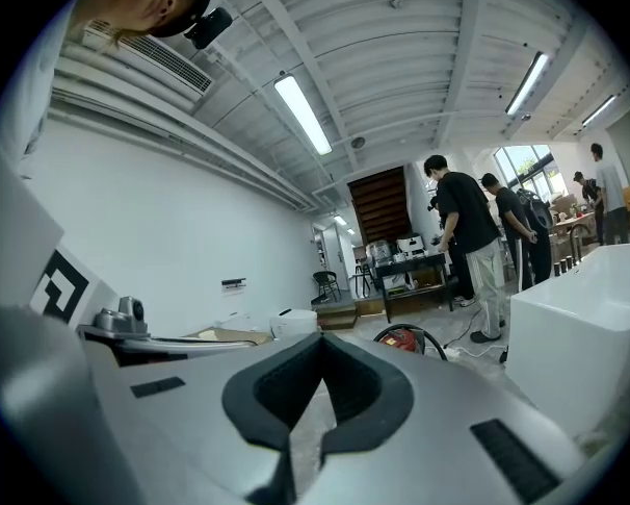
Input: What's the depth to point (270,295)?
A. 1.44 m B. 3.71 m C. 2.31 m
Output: C.
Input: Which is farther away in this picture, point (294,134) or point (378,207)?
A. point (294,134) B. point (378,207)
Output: B.
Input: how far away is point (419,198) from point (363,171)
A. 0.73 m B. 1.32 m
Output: B.
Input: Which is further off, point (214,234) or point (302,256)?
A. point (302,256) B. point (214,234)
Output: A.
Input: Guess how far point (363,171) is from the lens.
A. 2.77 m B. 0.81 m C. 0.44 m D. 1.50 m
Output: A.
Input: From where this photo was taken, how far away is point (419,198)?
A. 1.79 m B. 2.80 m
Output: B.
